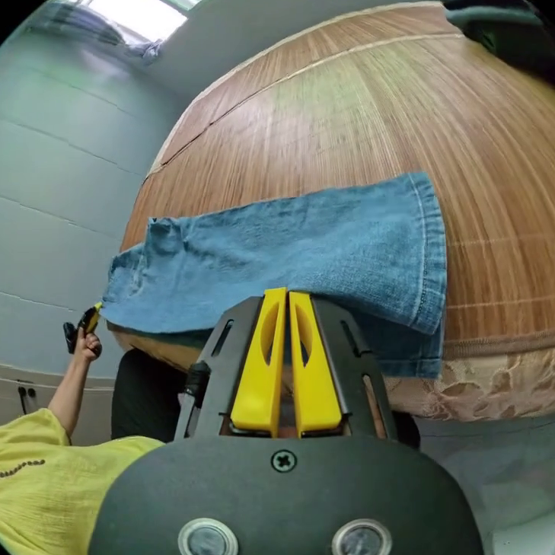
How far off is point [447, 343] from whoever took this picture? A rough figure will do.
Approximately 0.16 metres.

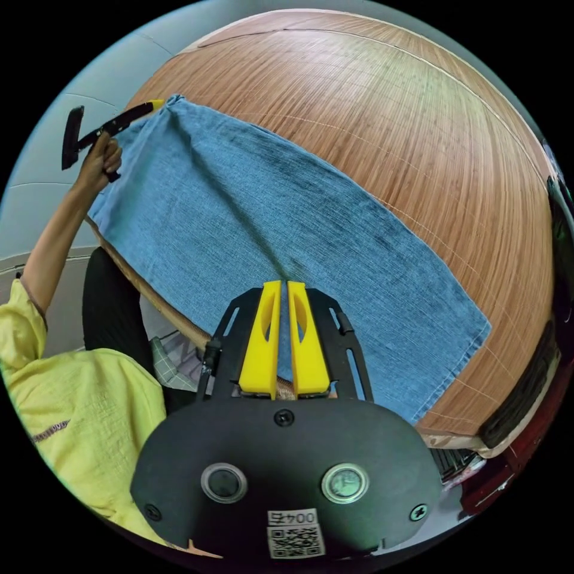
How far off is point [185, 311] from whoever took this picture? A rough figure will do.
Approximately 0.21 metres.

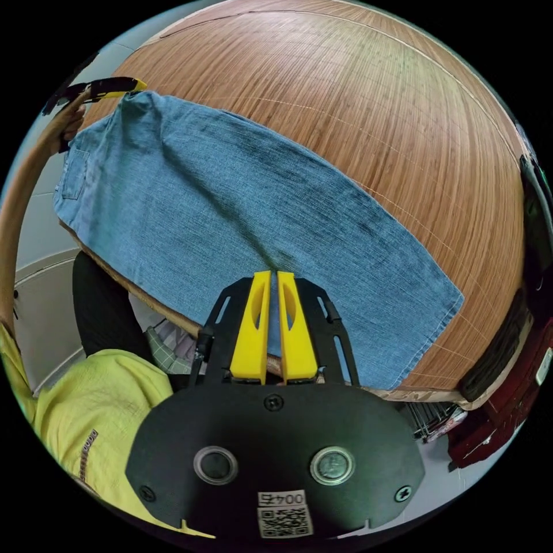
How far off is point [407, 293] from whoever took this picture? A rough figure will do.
Approximately 0.17 metres.

